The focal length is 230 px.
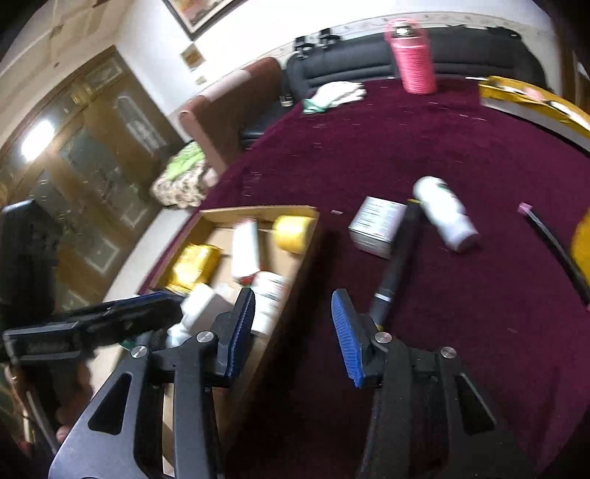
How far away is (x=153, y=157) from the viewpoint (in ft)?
8.602

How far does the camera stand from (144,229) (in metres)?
2.638

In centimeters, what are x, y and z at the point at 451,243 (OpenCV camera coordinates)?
(14.6, 0.3, 17.2)

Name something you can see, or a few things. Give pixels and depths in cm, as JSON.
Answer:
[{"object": "small white carton", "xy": [375, 224], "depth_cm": 19.9}, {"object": "white bottle", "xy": [444, 213], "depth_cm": 18.0}, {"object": "dark pen", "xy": [392, 269], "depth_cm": 18.8}]

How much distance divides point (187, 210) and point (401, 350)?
2.572 meters

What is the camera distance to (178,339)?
7.82 inches

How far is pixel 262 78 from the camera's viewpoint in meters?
1.397

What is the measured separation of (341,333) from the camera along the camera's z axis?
9.1 centimetres

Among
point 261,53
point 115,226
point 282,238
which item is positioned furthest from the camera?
point 115,226

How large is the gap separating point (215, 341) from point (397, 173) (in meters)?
0.289

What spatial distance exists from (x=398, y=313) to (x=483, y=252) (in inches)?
4.19

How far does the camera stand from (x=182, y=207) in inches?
87.82

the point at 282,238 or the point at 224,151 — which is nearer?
the point at 282,238

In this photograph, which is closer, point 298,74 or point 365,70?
point 365,70

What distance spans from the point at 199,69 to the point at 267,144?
2.272 m

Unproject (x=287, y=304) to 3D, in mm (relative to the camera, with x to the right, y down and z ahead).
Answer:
(-5, 56, 193)

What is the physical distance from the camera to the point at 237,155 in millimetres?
1437

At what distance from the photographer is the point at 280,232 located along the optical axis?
24.1cm
